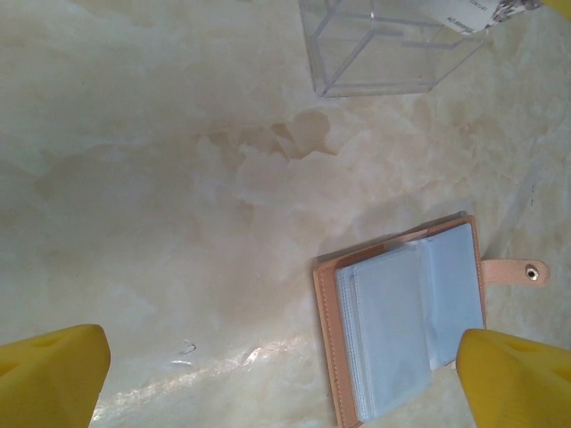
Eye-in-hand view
**Would the tool's pointing direction hit within 0.05 meters of the wallet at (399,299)?**
nope

**In the direction the gripper is pointing, how far off is the wallet (metres)?**
0.108 meters

